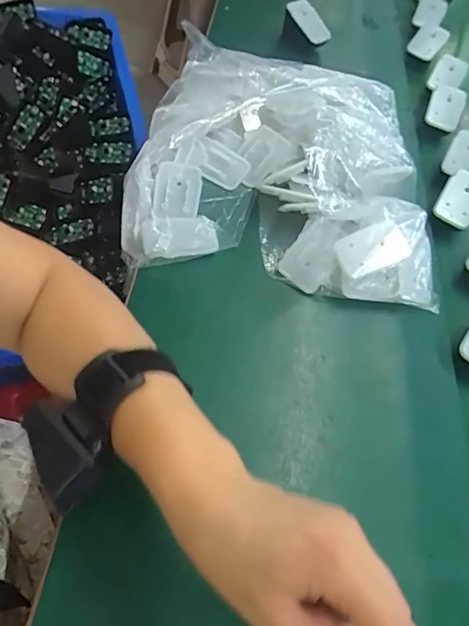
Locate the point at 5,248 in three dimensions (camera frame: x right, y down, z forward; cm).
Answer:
(-14.5, -4.1, 29.0)

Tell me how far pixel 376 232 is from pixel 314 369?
0.140 metres

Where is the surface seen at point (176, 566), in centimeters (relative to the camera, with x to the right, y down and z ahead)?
(-3.9, 17.1, 31.0)

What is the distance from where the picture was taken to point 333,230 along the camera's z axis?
1.397 feet

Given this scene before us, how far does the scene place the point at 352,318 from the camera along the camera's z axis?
420 mm

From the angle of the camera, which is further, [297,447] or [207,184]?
[207,184]

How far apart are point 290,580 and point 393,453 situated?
0.183 meters

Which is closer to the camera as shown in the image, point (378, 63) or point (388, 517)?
point (388, 517)

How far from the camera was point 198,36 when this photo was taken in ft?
1.677

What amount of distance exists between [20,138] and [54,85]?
9.2 cm

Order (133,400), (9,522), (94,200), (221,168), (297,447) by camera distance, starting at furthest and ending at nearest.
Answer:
(94,200) > (221,168) > (9,522) > (297,447) > (133,400)

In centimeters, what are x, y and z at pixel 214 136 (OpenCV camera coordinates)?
(-2.1, -18.7, 48.9)

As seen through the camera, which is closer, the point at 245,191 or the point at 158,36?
the point at 245,191

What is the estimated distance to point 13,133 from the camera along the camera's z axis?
0.615 meters

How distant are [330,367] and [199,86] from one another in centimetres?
33.3

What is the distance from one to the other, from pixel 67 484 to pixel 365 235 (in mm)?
316

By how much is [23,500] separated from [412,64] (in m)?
0.702

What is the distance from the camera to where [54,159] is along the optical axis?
584 millimetres

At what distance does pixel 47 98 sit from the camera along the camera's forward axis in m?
0.632

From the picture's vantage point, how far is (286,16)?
0.612 meters

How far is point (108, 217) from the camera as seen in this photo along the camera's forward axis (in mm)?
602

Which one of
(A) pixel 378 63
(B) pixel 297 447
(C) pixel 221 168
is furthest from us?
(A) pixel 378 63

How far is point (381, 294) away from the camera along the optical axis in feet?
1.377
